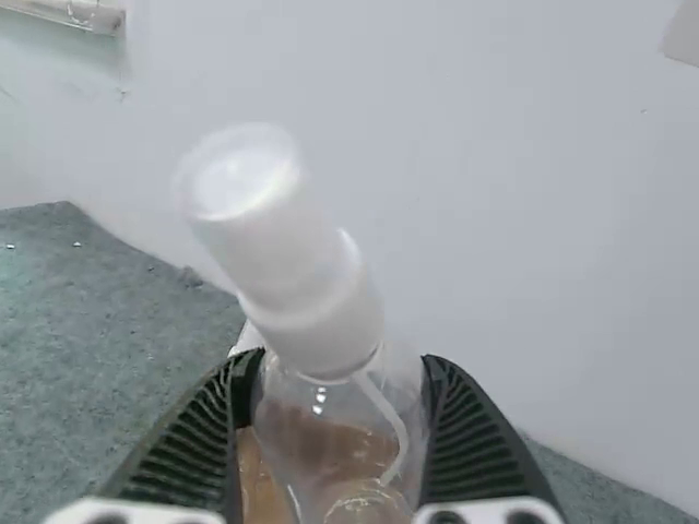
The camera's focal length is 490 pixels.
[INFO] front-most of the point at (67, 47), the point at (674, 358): The point at (674, 358)
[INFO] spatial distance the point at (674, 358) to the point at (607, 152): 17.4cm
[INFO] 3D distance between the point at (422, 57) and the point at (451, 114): 5.4cm
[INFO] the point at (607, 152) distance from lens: 37.5cm
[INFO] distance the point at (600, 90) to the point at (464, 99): 10.2cm
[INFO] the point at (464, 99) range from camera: 41.2cm
